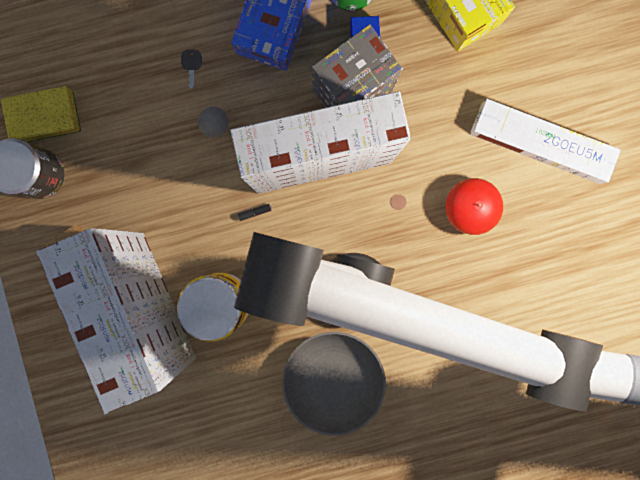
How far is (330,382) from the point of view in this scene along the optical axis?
126.6 centimetres

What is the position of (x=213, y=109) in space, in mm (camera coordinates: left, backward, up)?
(136, -1240, 167)

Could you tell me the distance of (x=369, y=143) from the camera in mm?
984

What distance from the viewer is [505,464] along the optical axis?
126.9cm

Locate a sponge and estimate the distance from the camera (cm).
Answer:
(41, 114), 123.7 cm

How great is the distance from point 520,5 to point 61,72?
1.997 ft

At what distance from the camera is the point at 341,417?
49.52 inches

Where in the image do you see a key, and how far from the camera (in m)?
(191, 63), 1.271 m

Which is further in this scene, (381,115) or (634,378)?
(634,378)

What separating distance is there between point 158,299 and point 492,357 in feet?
1.351

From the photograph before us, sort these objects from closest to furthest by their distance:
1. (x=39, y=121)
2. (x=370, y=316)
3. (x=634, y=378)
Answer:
(x=370, y=316) < (x=634, y=378) < (x=39, y=121)

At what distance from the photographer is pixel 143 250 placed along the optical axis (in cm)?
121.8

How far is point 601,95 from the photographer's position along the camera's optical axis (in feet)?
4.179

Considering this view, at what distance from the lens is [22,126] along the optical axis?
123.7 centimetres

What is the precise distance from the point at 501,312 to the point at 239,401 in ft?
1.188

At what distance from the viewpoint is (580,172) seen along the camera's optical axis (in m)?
1.240

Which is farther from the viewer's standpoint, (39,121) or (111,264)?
(39,121)

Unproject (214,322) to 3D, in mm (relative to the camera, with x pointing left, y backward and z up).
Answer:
(122, -1122, -95)

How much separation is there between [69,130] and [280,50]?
291 mm
